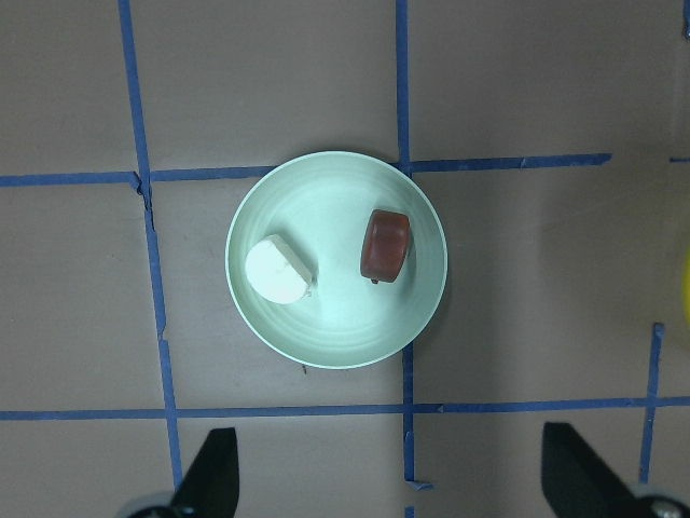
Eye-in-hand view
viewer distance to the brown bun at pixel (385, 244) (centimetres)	43
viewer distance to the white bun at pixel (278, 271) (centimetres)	44
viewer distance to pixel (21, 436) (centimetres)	52
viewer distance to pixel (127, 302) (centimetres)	49
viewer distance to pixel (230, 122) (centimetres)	45
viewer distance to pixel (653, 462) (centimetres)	51
